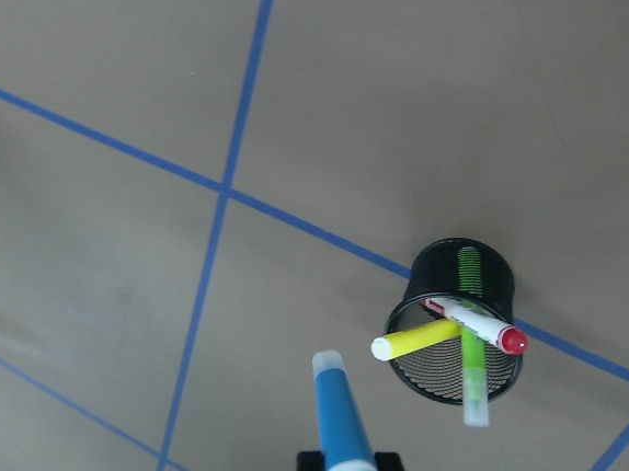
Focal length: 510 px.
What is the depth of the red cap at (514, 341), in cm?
28.1
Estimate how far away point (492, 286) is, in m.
0.354
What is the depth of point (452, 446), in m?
0.480
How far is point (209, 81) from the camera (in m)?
0.438
